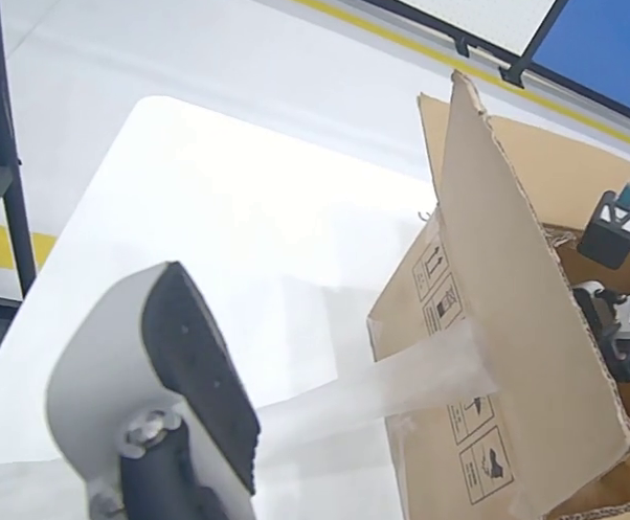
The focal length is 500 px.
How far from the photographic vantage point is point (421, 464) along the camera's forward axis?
35.7 centimetres

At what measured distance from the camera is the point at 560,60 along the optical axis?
2.392 metres

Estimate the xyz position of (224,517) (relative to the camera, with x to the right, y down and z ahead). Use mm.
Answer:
(-14, 40, 80)

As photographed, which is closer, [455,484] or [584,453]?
[584,453]

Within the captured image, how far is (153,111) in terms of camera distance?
59.1 cm

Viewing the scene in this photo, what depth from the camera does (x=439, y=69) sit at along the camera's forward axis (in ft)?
7.344

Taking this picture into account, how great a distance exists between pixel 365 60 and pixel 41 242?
4.633ft

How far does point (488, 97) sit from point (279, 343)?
2152 millimetres

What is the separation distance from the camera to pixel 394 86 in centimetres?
203.3

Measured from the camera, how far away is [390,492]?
390 millimetres

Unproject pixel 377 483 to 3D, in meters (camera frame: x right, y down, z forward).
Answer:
(0.047, 0.179, 0.393)

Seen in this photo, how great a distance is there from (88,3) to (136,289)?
1948 millimetres

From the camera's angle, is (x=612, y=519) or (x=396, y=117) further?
(x=396, y=117)

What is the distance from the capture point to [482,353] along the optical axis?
28.1 centimetres

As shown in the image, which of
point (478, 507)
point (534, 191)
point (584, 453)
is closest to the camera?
point (584, 453)

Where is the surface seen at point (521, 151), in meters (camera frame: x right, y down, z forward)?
(0.191, -0.104, 0.447)

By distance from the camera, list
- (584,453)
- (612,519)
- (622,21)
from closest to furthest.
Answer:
(584,453)
(612,519)
(622,21)

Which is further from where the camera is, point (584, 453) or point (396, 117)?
point (396, 117)

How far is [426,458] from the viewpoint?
35.1 centimetres

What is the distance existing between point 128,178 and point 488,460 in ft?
1.359

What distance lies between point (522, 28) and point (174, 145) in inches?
90.99

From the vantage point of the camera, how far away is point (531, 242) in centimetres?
21.7

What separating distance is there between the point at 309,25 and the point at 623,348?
80.38 inches
